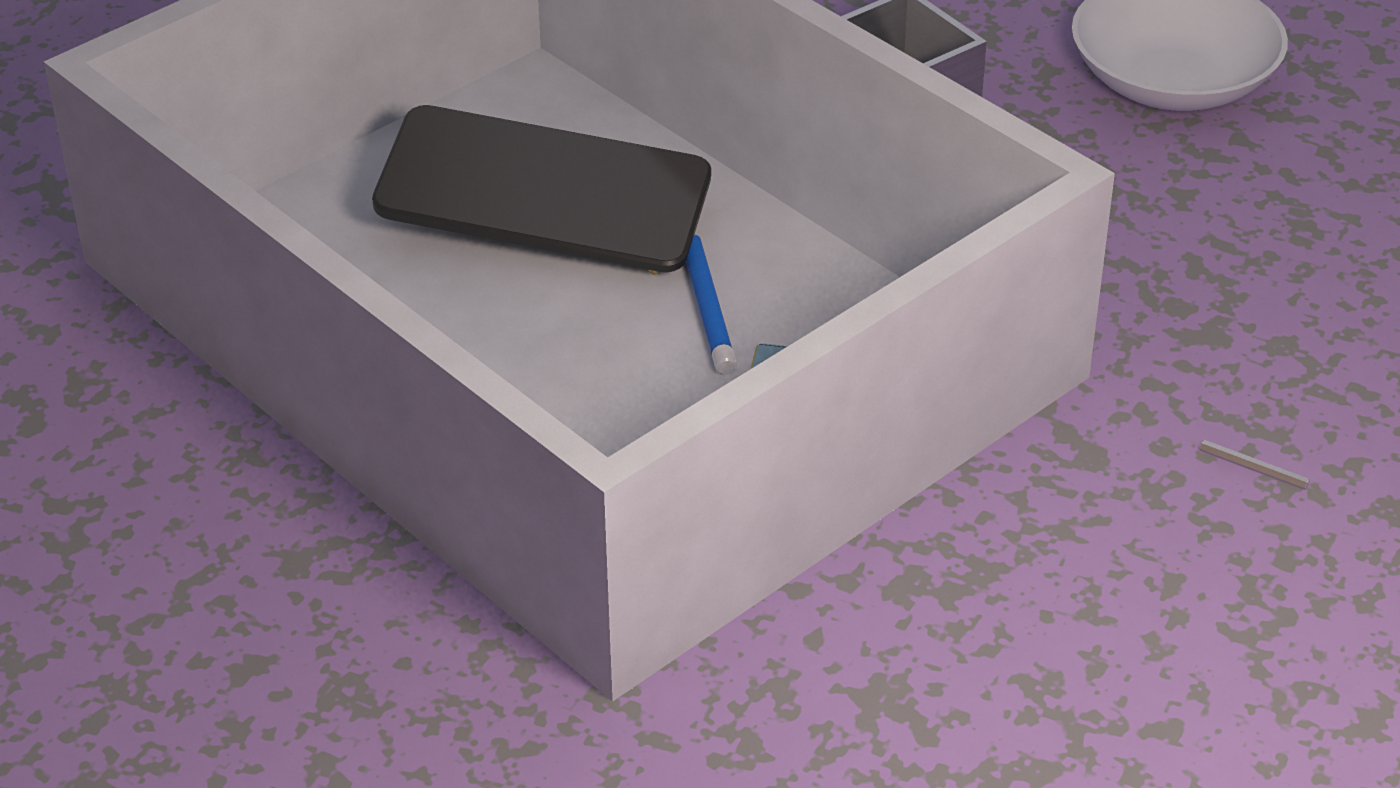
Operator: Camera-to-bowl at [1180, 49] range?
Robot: approximately 1.44 metres
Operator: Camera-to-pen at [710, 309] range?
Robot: approximately 1.26 metres
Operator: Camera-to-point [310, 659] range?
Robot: approximately 1.11 metres
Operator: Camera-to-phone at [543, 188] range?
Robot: approximately 1.31 metres
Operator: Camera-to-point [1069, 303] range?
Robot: approximately 1.19 metres
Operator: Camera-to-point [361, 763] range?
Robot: approximately 1.06 metres
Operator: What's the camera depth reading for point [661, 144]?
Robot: approximately 1.38 metres
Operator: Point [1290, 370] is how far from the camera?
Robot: approximately 1.24 metres
